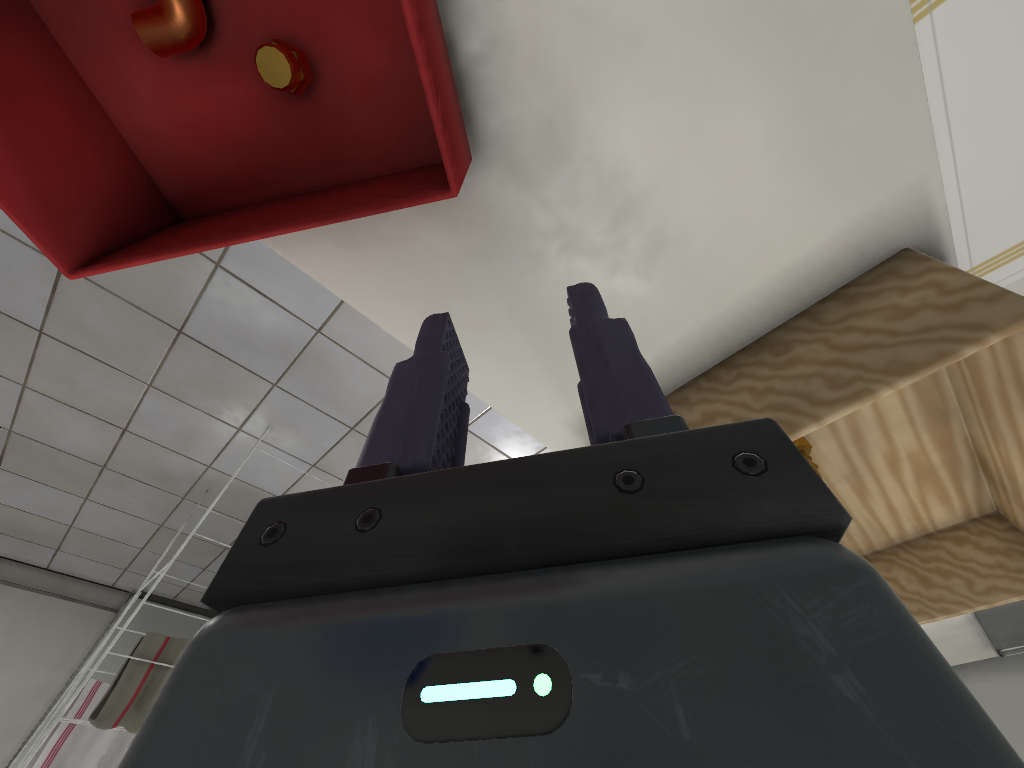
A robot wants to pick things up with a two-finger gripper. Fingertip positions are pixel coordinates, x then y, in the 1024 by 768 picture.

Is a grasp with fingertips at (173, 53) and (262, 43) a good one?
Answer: No

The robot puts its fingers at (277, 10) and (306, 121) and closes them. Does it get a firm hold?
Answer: Yes

